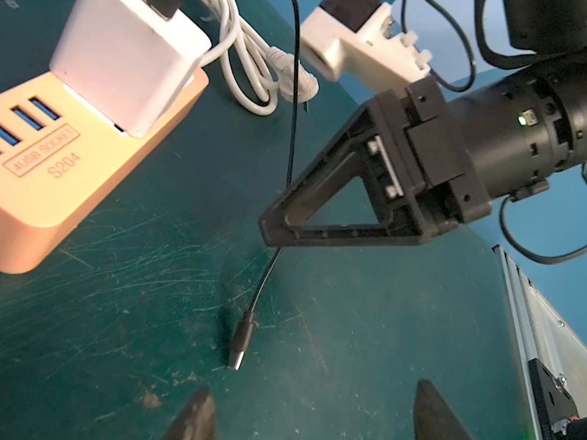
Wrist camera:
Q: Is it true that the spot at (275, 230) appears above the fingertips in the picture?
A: Yep.
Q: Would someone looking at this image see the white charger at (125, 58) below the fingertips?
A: Nope.
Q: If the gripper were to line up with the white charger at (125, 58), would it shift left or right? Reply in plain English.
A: Relative to the end effector, the white charger at (125, 58) falls on the left.
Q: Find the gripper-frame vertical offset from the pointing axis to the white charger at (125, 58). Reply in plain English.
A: The gripper's vertical error to the white charger at (125, 58), expressed in its own frame, is 5.2 centimeters up.
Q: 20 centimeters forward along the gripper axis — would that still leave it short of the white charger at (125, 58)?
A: nope
